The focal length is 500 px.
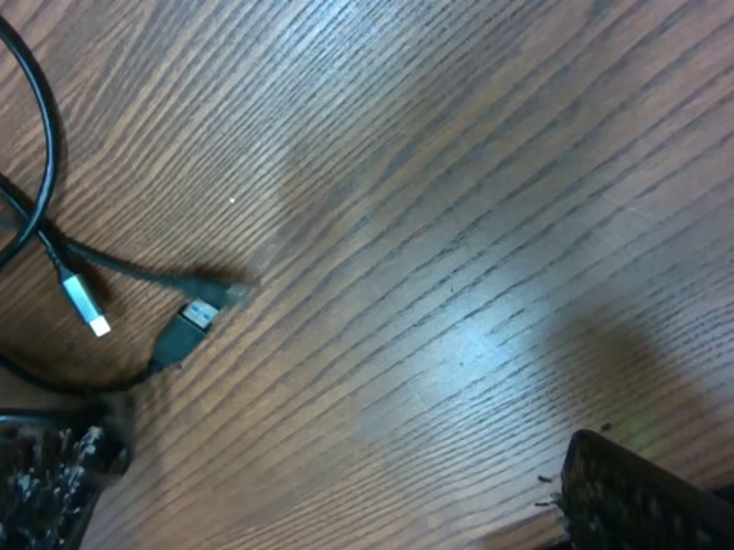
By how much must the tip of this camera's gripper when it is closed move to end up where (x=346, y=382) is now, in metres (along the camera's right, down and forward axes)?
(-0.001, 0.014, 0.130)

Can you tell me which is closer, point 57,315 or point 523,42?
point 523,42

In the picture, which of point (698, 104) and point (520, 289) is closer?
point (698, 104)

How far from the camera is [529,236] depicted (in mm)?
190

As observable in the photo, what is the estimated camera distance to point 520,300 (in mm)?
201

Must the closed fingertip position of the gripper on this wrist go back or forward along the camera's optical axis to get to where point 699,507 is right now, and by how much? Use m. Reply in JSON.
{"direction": "back", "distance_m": 0.026}

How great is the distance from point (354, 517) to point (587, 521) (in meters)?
0.193

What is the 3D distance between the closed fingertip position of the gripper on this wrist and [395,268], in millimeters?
113

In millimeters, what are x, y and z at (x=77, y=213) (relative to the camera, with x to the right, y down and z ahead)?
(-124, -26, 201)

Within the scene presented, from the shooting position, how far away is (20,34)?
17.3 centimetres

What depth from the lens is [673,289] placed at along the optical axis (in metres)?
0.193

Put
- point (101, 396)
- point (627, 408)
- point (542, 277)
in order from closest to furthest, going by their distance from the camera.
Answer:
point (542, 277) → point (627, 408) → point (101, 396)

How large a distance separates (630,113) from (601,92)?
0.012 m

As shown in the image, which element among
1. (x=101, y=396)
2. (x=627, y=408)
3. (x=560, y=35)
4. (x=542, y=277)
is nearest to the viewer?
(x=560, y=35)

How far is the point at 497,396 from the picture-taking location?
0.220 m

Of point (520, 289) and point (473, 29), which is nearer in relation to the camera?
point (473, 29)

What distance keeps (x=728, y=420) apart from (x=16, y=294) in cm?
31.8

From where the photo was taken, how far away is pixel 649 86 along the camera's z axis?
0.166m

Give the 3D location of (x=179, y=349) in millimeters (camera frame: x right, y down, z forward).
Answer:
(-86, 34, 220)

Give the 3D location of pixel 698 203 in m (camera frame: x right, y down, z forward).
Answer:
(0.114, -0.025, 0.180)

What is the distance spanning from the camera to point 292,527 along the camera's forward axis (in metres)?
0.268

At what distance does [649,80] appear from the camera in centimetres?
16.5

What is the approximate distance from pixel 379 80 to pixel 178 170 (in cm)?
8.5

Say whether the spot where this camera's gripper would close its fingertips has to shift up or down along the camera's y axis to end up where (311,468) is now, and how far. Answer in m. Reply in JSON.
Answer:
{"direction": "down", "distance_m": 0.063}

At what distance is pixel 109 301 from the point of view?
0.716 ft

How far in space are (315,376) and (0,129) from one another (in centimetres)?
16.8

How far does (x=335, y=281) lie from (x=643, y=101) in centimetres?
12.4
